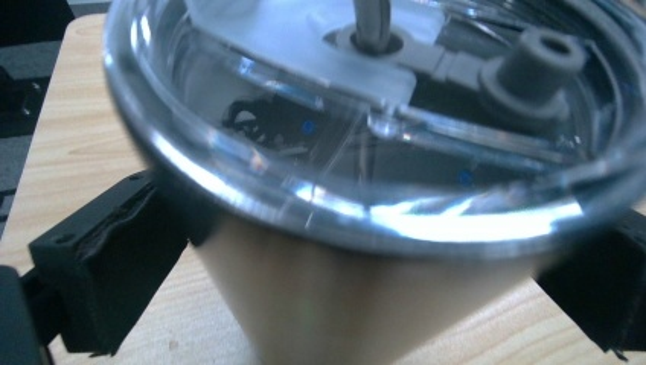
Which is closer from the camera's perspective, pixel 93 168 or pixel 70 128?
pixel 93 168

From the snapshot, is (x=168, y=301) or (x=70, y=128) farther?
(x=70, y=128)

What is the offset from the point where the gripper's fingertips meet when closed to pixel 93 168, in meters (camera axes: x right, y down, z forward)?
(-0.171, -0.012, 0.119)

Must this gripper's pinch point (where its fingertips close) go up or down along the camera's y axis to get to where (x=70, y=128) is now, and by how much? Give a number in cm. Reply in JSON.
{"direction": "up", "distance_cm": 4.4}

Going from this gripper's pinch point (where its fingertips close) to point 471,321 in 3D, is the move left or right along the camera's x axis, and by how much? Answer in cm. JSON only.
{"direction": "right", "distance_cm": 7.3}

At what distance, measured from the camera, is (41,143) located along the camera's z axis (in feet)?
0.795

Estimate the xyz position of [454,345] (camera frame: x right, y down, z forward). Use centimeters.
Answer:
(7.0, 8.7, 17.5)

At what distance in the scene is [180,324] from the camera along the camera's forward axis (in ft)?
0.572

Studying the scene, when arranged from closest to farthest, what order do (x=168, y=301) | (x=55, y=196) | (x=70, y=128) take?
(x=168, y=301) → (x=55, y=196) → (x=70, y=128)

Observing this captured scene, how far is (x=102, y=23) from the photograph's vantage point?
1.112ft

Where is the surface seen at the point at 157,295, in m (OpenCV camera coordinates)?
(-0.092, 0.063, 0.182)

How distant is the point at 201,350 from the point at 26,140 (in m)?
1.222

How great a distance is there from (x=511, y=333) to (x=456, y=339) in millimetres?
32

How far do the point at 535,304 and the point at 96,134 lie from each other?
32.1 cm

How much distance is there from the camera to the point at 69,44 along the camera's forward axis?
31.6 cm

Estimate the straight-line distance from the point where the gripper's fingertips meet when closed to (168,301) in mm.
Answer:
134

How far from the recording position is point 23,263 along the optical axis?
18.9 cm

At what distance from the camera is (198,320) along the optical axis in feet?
0.578

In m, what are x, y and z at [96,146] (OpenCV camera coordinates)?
(-0.168, -0.027, 0.243)

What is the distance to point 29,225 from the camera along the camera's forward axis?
0.203 metres

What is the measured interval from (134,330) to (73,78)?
23.8 centimetres

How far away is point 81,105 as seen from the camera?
10.55 inches

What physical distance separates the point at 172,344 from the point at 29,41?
130.5cm

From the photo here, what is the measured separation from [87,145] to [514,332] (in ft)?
1.009

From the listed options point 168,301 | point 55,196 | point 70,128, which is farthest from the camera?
point 70,128

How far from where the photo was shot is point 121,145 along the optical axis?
245mm
